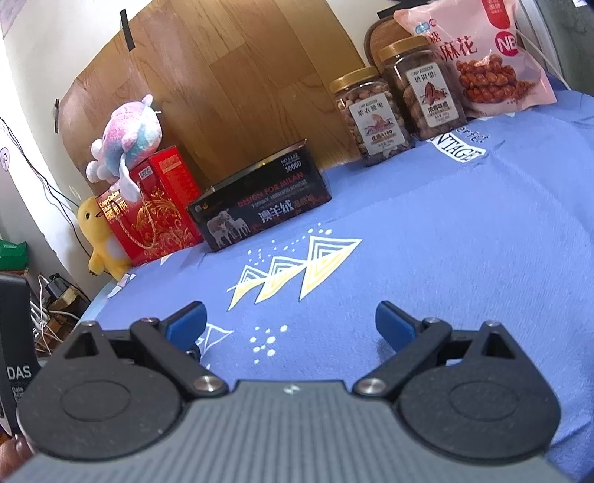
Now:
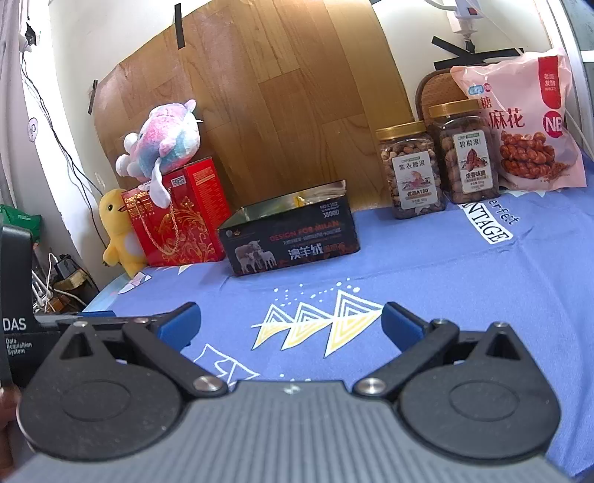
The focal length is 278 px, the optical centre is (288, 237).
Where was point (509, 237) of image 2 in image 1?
[482, 153]
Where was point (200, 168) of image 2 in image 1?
[165, 157]
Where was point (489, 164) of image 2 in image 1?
[449, 95]
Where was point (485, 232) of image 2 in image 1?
[456, 156]
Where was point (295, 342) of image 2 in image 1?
[270, 293]
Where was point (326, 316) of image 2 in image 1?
[299, 262]
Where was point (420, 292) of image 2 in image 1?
[395, 219]
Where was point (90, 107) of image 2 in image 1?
[56, 126]
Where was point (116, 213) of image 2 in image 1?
[93, 220]
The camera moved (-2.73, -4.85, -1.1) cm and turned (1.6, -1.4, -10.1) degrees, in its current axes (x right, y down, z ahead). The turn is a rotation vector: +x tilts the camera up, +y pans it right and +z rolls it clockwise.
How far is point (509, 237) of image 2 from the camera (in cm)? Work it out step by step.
Same point in image 1: (482, 153)
Lens distortion: too large to triangulate
Depth ≈ 25.9 cm
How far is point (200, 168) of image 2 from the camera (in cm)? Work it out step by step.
Same point in image 1: (165, 157)
Lens distortion: too large to triangulate
Depth ≈ 51.6 cm
